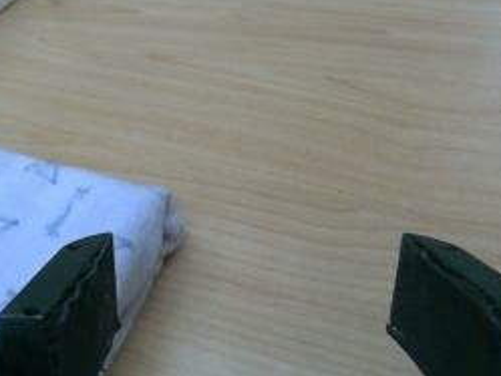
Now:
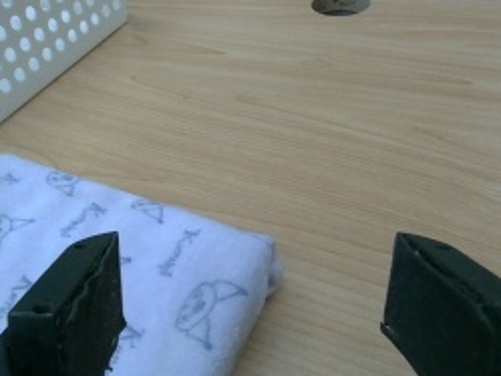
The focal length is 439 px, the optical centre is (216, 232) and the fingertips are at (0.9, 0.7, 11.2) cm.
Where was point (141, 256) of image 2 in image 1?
[30, 218]
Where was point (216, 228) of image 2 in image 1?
[108, 183]
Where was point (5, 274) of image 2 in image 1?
out of view
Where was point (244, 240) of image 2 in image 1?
[135, 192]
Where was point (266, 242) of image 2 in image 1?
[159, 193]
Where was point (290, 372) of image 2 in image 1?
[192, 330]
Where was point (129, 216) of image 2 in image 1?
[21, 178]
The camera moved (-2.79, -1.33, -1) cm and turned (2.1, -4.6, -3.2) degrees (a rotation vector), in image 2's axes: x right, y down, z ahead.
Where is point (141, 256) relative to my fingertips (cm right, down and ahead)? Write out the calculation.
Same point in image 1: (30, 218)
Lens distortion: small
With the camera's turn undone = (30, 218) rotated by (-2.1, 4.6, 3.2) degrees = (71, 225)
Parallax in x = 71 − 141 = -70 px
Pixels from centre = 71 − 216 = -145 px
Depth = (focal length × move right − pixels from centre × move ahead) / parallax = (439 × (-2.79) − (-145) × (-1)) / (-70) = (-1224.81 − 145) / (-70) = -1369.81 / (-70) = 19.6 cm
Right of the camera = (x − centre x) × depth / focal length = (141 − 216) × 19.6 / 439 = -3.3 cm
Down from the camera = (y − centre y) × depth / focal length = (256 − 232) × 19.6 / 439 = 1.1 cm
From the fingertips = (right, down, depth) − fingertips = (-3.3, 1.1, 19.6) − (0.9, 0.7, 11.2) = (-4.2, 0.4, 8.4) cm
Is that point where the fingertips would close? no
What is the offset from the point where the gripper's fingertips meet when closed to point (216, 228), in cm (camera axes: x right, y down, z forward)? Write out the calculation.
Same point in image 1: (108, 183)
Lens distortion: small
With the camera's turn undone = (108, 183) rotated by (-2.1, 4.6, 3.2) degrees = (147, 195)
Parallax in x = 147 − 216 = -69 px
Pixels from centre = 147 − 216 = -69 px
Depth = (focal length × move right − pixels from centre × move ahead) / parallax = (439 × (-2.79) − (-69) × (-1)) / (-69) = (-1224.81 − 69) / (-69) = -1293.81 / (-69) = 18.8 cm
Right of the camera = (x − centre x) × depth / focal length = (216 − 216) × 18.8 / 439 = 0.0 cm
Down from the camera = (y − centre y) × depth / focal length = (228 − 232) × 18.8 / 439 = -0.2 cm
From the fingertips = (right, down, depth) − fingertips = (0.0, -0.2, 18.8) − (0.9, 0.7, 11.2) = (-0.9, -0.9, 7.6) cm
Is that point where the fingertips would close? no
